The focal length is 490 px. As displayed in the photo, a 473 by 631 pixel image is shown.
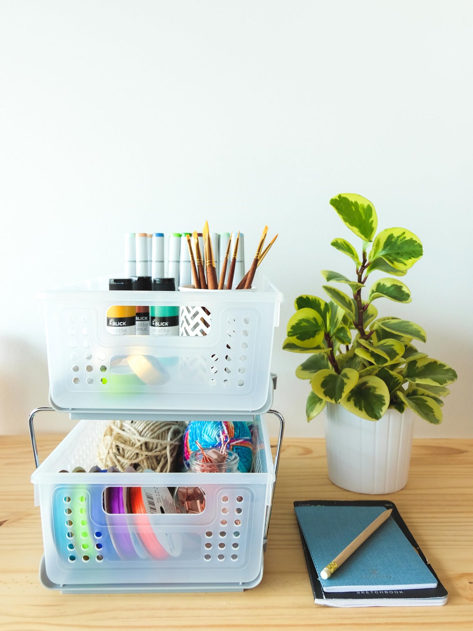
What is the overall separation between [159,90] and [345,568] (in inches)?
32.4

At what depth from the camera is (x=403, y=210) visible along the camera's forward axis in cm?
93

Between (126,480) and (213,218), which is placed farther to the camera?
(213,218)

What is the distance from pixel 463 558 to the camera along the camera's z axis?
1.99ft

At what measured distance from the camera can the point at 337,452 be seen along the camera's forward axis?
78 cm

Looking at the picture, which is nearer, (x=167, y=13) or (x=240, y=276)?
(x=240, y=276)

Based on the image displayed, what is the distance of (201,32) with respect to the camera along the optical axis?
34.5 inches

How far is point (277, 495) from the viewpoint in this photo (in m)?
0.76

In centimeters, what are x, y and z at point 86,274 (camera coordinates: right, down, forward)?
(-29, -8, 93)

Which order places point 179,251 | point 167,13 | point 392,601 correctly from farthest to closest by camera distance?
point 167,13 → point 179,251 → point 392,601

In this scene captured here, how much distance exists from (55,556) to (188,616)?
16 centimetres

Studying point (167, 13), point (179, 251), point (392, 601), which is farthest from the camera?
point (167, 13)

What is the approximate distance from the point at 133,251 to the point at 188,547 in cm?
40

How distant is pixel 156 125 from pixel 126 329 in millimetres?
492

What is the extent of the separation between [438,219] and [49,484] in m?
0.81

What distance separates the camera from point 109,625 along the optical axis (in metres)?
0.49

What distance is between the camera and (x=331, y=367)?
79 cm

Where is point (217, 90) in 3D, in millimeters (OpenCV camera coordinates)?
(-35, -412, 891)

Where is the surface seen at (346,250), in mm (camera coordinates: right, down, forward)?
(157, -93, 693)

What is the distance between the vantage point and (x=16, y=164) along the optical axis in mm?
904

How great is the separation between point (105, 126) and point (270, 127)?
12.1 inches

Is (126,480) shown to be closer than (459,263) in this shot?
Yes

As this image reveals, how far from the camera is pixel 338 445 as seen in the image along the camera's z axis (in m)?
0.77
